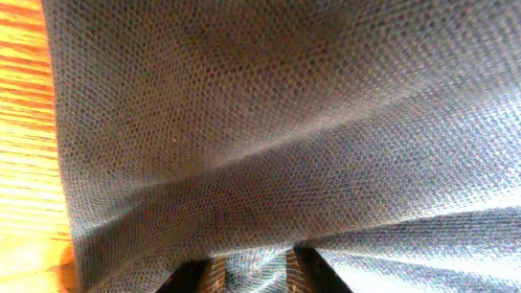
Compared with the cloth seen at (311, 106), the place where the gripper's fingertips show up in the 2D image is lower.
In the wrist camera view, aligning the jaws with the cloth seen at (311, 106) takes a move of 0.013 metres to the right and 0.048 metres up.
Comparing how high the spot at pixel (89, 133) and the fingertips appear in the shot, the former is higher.
